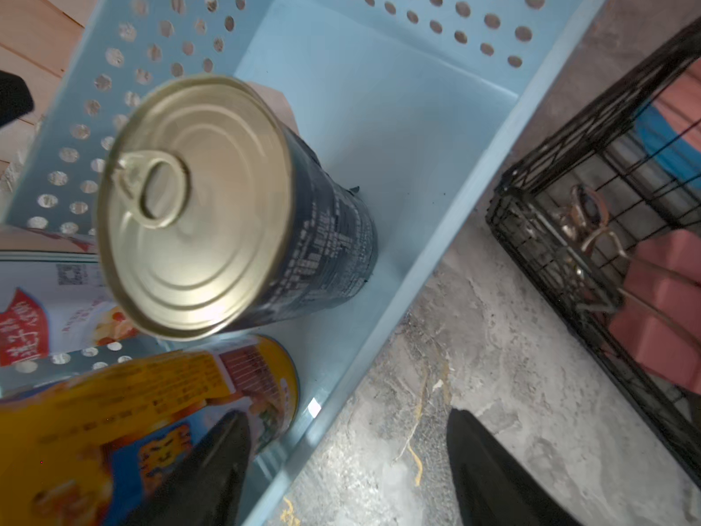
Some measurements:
Input: Based on the wrist camera image, which vertical direction must the end effector shift to point directly at the light blue basket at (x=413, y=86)?
Output: up
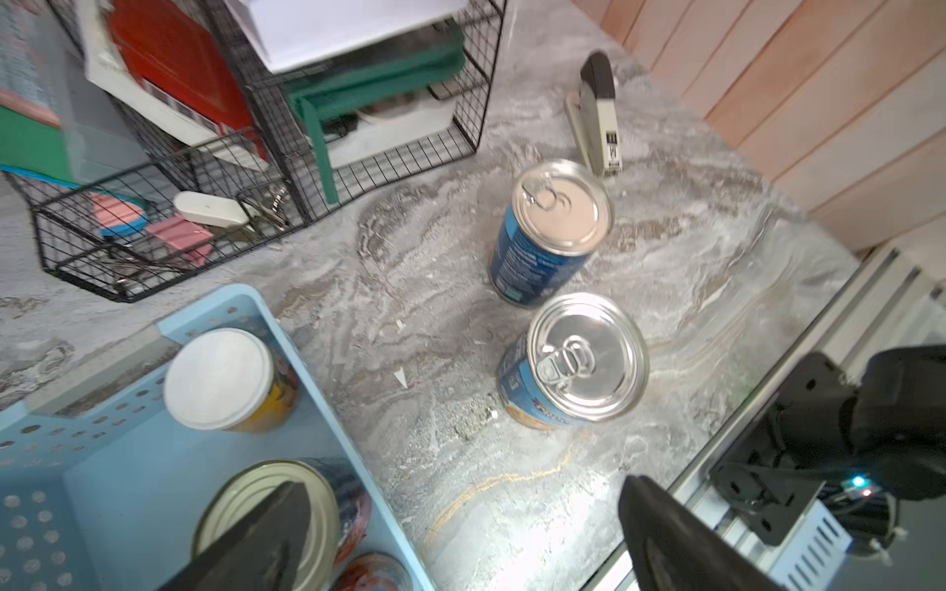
Input: Based on the wrist camera image, which vertical direction must the end effector shift to point directly at the can at (x=557, y=222)?
Output: up
